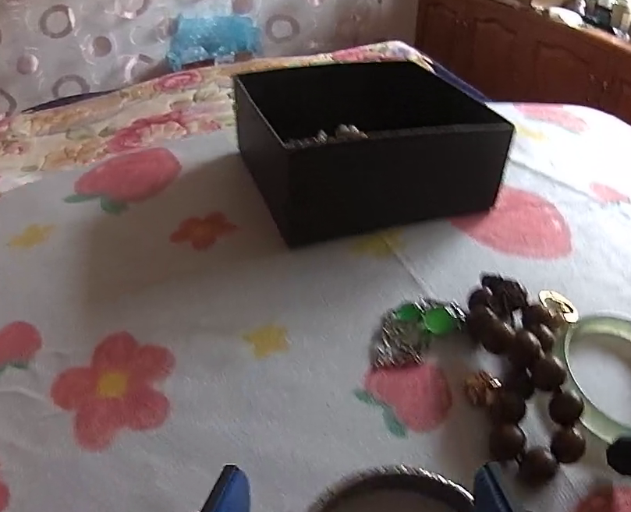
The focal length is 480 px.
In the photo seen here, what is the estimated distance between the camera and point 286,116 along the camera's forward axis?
316 millimetres

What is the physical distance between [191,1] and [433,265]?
6.617ft

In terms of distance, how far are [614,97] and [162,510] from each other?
160.2cm

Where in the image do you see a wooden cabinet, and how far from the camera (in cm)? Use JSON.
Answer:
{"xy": [598, 65], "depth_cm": 127.8}

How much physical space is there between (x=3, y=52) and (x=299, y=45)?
1294 mm

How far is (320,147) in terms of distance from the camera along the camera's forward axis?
0.688 ft

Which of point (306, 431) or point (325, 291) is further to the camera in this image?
point (325, 291)

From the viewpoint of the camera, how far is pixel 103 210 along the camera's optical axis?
279 millimetres

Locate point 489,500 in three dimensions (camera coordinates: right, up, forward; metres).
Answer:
(0.038, -0.053, 0.090)

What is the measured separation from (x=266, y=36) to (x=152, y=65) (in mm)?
502

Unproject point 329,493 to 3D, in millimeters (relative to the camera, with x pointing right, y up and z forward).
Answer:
(3, -71, 133)

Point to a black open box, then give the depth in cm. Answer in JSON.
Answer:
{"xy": [372, 151], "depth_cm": 21.9}

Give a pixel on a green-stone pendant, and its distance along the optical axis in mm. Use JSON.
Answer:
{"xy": [419, 326], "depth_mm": 198}

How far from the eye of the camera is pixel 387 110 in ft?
1.098

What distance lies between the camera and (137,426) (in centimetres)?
16.2

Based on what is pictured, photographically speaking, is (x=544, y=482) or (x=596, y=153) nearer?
(x=544, y=482)

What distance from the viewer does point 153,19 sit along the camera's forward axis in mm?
1780

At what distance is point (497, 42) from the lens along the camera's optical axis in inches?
67.03

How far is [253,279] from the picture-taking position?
0.225 m

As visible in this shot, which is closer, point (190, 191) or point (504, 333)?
point (504, 333)
